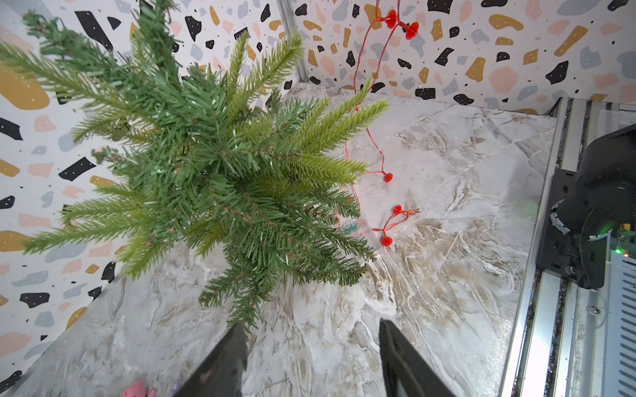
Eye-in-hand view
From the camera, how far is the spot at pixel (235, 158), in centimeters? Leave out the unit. 18.3
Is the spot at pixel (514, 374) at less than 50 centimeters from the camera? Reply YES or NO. YES
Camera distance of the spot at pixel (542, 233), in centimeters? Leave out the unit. 37.4
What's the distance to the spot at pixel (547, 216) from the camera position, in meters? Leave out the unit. 0.383
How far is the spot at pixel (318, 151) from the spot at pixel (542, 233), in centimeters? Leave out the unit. 41.8
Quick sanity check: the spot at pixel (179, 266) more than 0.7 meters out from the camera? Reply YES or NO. NO
